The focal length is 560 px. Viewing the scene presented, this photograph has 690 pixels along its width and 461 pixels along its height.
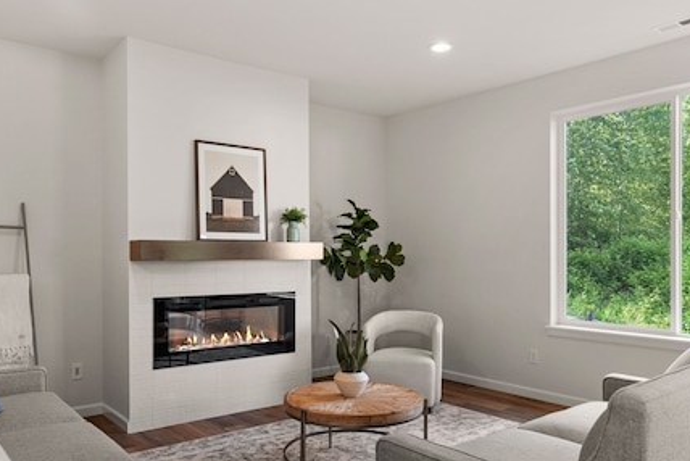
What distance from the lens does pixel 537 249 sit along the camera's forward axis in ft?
15.4

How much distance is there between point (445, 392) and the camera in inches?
190

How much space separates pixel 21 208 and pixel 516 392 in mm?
4159

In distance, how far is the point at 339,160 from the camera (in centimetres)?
572

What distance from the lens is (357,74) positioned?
4.69 meters

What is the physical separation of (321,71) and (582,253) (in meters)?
2.58

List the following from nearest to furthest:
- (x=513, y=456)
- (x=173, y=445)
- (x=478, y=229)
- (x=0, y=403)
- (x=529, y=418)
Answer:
(x=513, y=456) < (x=0, y=403) < (x=173, y=445) < (x=529, y=418) < (x=478, y=229)

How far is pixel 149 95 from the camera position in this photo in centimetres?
387

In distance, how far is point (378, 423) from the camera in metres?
2.63

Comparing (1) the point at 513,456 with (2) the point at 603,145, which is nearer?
(1) the point at 513,456

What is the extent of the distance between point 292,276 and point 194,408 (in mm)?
1314

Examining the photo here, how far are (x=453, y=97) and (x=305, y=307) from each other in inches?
95.8

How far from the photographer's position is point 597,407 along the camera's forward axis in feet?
9.07

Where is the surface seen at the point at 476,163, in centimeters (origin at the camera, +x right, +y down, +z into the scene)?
(120, -61, 519)

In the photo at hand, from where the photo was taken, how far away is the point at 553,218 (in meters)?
4.64

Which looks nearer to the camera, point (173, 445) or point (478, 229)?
point (173, 445)

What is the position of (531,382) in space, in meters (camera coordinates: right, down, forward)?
(1.57, 1.29, 4.68)

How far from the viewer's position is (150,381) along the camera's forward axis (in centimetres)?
376

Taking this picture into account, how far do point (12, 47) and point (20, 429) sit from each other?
112 inches

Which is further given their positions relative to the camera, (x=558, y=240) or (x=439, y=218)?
(x=439, y=218)

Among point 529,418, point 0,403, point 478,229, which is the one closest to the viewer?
point 0,403

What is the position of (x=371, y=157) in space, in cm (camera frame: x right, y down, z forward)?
(28, -78, 602)

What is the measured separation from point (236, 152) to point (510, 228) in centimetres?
242
